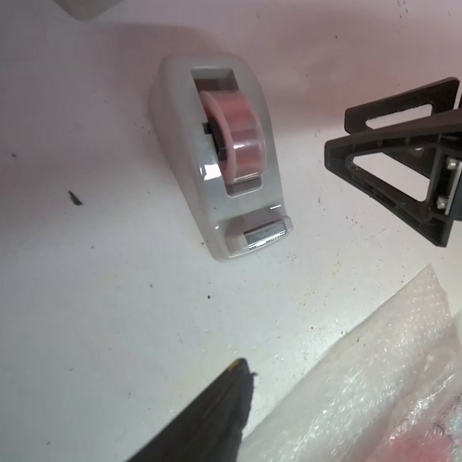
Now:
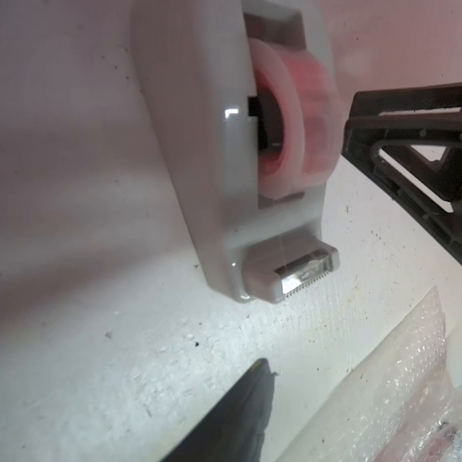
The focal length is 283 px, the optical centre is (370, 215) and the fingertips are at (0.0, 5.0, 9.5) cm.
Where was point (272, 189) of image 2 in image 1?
[228, 178]
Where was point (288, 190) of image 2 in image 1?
[235, 176]
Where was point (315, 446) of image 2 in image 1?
[318, 393]
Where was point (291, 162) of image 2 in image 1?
[231, 159]
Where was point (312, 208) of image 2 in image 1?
[272, 193]
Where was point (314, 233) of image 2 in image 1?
[274, 208]
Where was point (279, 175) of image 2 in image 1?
[229, 168]
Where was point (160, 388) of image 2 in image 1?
[188, 324]
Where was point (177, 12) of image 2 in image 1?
[161, 88]
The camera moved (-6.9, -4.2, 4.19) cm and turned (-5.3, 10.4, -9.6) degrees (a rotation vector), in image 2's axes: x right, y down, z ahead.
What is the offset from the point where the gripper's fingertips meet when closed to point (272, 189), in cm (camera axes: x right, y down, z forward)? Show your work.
Same point in image 1: (228, 178)
Lens distortion: small
Corrected for the turn = (228, 178) rotated by (5.3, -10.4, 9.6) degrees = (165, 114)
Disparity in x = 165 - 272 = -107 px
Pixels from centre = 165 - 370 = -205 px
Depth = (focal length · move right - pixels from centre · move ahead) / disparity = (283 · (-6.9) - (-205) · 4.19) / (-107) = (-1952.7 - (-858.95)) / (-107) = -1093.75 / (-107) = 10.2 cm
Right of the camera = (x - centre x) · depth / focal length = (272 - 370) · 10.2 / 283 = -3.5 cm
Down from the camera = (y - centre y) · depth / focal length = (189 - 215) · 10.2 / 283 = -0.9 cm
Offset = (right, down, depth) - fingertips = (-3.5, -0.9, 10.2) - (0.0, 5.0, 9.5) = (-3.5, -5.9, 0.7) cm
Is that point where the fingertips would close? no
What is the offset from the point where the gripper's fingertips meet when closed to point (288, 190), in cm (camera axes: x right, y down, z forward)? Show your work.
Same point in image 1: (235, 176)
Lens distortion: small
Corrected for the turn = (235, 176) rotated by (5.3, -10.4, 9.6) degrees = (174, 113)
Disparity in x = 174 - 288 = -114 px
Pixels from centre = 174 - 370 = -196 px
Depth = (focal length · move right - pixels from centre · move ahead) / disparity = (283 · (-6.9) - (-196) · 4.19) / (-114) = (-1952.7 - (-821.24)) / (-114) = -1131.46 / (-114) = 9.9 cm
Right of the camera = (x - centre x) · depth / focal length = (288 - 370) · 9.9 / 283 = -2.9 cm
Down from the camera = (y - centre y) · depth / focal length = (190 - 215) · 9.9 / 283 = -0.9 cm
Offset = (right, down, depth) - fingertips = (-2.9, -0.9, 9.9) - (0.0, 5.0, 9.5) = (-2.9, -5.9, 0.4) cm
Is that point where the fingertips would close? no
